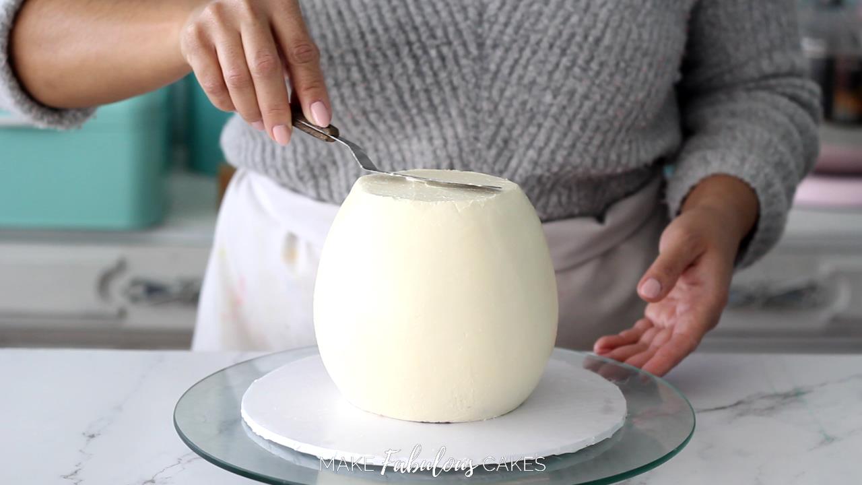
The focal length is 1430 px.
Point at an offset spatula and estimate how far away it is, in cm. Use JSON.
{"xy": [363, 156], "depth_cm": 97.6}
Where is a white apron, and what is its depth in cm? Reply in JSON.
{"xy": [298, 231], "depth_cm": 120.0}
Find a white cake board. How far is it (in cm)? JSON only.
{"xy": [479, 442], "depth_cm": 86.2}
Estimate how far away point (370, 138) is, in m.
1.159
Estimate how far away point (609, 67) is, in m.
1.147
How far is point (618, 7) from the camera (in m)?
1.147
